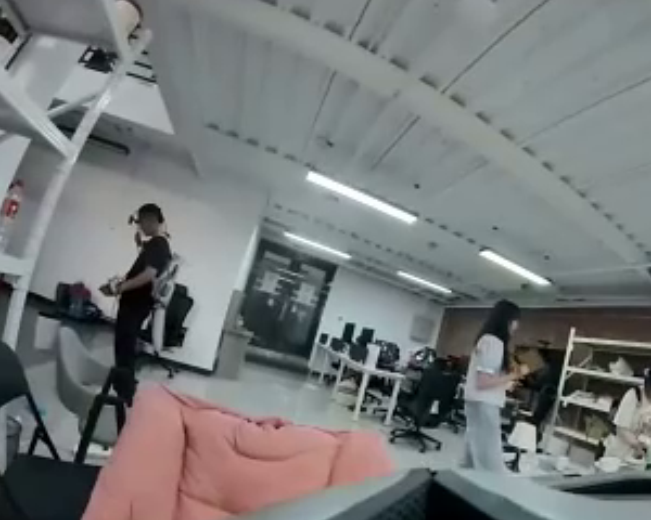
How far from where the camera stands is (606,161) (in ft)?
6.24

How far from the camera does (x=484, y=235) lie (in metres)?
4.05

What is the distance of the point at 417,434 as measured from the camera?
139.98 inches

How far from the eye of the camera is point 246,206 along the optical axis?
5.04 m

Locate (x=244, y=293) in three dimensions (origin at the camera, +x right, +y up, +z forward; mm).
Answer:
(-1235, -489, 5114)

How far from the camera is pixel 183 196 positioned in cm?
476.0

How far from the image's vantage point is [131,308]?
2606 mm

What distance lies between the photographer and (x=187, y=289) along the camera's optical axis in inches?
182.95

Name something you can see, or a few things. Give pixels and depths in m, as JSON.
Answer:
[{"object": "armchair", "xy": [226, 458], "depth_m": 0.695}]

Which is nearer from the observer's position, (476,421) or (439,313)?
(476,421)

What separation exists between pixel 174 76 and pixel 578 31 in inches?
118.18

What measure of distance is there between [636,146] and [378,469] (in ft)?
8.51

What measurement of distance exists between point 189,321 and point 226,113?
270.8 cm

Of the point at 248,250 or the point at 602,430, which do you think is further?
the point at 248,250

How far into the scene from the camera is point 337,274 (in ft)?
17.21

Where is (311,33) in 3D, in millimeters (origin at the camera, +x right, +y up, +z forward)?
(-161, 1452, 2007)

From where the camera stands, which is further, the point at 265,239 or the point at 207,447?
the point at 265,239

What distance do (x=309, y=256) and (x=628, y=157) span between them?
180.15 inches
